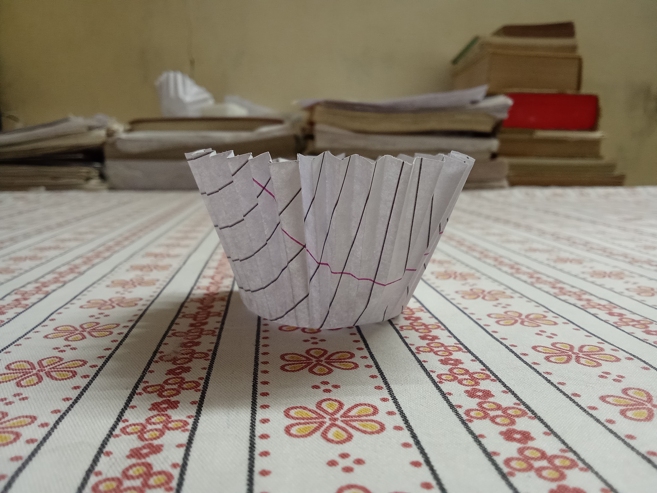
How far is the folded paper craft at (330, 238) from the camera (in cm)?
13.5
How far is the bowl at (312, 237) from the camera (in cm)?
13.5
